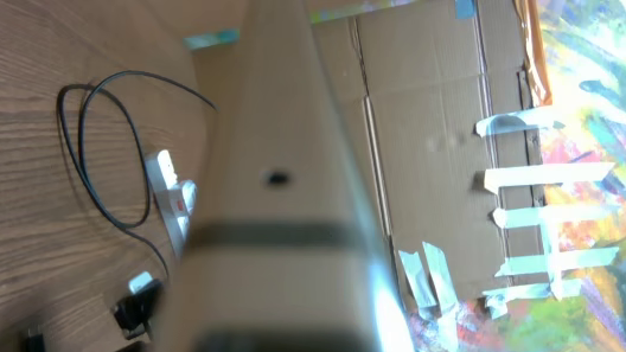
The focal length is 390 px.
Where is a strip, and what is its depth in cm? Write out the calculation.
Location: (570, 172)
Edge pixels: (484, 182), (609, 172)
Size in the image = sqrt((609 - 484)**2 + (182 - 172)**2) = 125 px
True size ~ 33.2 cm
Depth = focal length * true size / size in the image = 390 * 33.2 / 125 = 103.6 cm
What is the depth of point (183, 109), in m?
0.854
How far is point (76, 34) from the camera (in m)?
0.462
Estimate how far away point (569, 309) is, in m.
1.071
